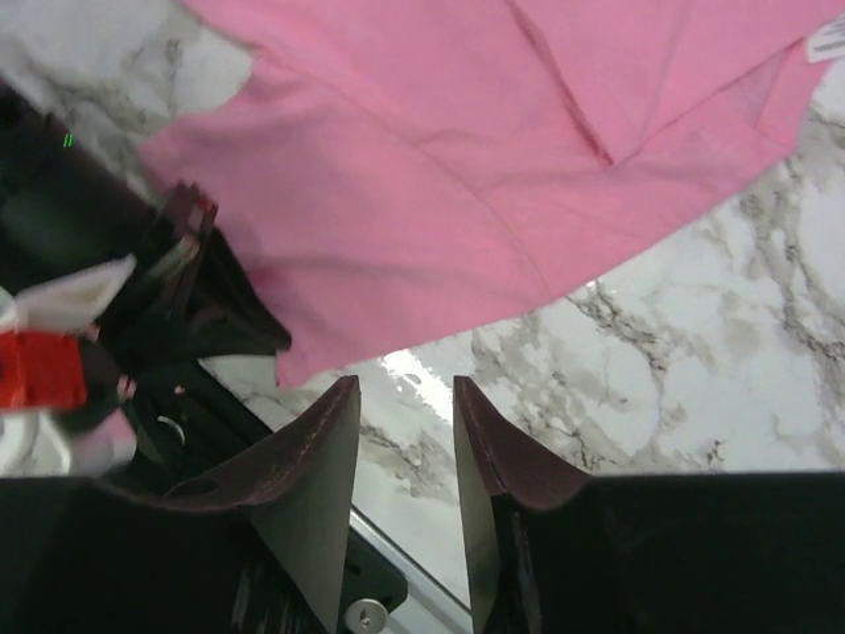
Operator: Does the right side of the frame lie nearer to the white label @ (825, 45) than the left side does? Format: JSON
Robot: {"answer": "yes"}
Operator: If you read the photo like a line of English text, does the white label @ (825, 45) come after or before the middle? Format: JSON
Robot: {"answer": "after"}
